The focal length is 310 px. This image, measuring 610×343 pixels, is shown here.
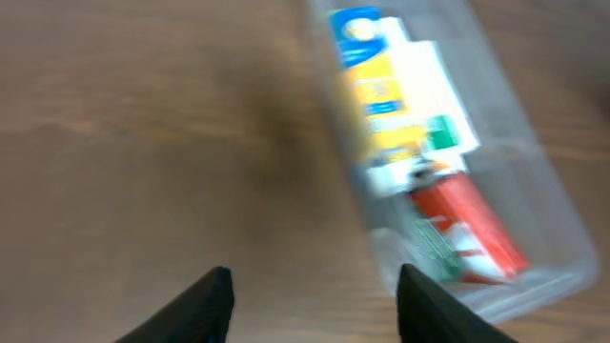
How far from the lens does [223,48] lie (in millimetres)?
336

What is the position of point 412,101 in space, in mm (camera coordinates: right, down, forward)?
(92, -63, 273)

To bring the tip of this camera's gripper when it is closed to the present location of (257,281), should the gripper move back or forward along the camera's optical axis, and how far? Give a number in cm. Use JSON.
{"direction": "forward", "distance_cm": 16.9}

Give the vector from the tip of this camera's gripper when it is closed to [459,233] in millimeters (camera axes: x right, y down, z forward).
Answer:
(122, 15, 151)

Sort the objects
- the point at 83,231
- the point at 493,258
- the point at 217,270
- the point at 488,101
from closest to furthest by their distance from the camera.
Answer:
1. the point at 217,270
2. the point at 493,258
3. the point at 83,231
4. the point at 488,101

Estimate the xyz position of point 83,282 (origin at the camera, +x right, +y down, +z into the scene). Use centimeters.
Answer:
(-17.7, 8.7, 24.2)

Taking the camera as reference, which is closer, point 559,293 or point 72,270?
point 72,270

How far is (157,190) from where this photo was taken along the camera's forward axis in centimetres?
27.5

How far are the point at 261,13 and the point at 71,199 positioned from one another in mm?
274

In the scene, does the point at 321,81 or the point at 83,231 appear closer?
the point at 83,231

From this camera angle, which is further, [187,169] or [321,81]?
[321,81]

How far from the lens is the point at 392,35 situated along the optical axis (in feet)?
0.944

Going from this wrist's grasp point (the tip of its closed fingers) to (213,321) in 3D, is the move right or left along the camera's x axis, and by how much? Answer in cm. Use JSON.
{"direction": "left", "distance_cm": 2.5}

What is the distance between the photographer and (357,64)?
0.270m

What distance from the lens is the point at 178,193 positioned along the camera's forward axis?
10.90 inches

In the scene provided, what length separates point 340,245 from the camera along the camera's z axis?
0.287m

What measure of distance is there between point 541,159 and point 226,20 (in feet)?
1.302

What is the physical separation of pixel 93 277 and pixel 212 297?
22.4 cm

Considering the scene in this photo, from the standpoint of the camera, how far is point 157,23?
33.2cm

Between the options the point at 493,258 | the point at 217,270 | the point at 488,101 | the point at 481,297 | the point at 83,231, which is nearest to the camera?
the point at 217,270

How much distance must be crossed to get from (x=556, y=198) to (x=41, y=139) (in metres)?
0.523

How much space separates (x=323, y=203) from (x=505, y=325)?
0.672ft

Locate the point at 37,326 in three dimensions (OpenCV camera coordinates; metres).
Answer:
(-0.201, 0.114, 0.228)

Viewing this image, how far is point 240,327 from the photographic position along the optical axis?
0.822ft

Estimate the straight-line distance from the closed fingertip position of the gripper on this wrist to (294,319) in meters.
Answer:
0.187

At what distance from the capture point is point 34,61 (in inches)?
11.62

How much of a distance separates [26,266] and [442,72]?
0.395 meters
